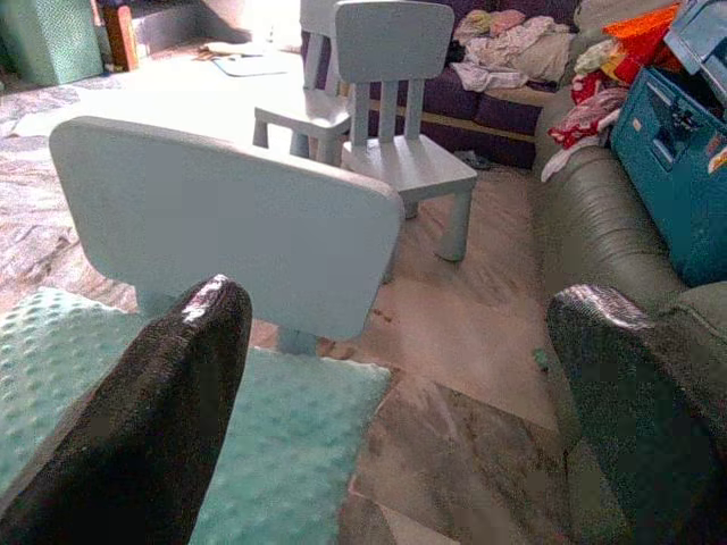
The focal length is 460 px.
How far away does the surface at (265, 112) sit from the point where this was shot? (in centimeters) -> I'd estimate 148.2 centimeters.
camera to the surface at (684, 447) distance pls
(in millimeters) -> Roughly 65 millimeters from the viewpoint.
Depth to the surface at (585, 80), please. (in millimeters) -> The surface at (585, 80) sits about 1243 millimeters away.
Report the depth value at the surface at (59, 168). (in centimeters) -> 49.9 centimeters.
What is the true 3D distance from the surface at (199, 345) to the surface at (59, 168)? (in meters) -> Best guess: 0.530 meters.
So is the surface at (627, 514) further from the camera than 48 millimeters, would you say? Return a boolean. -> True
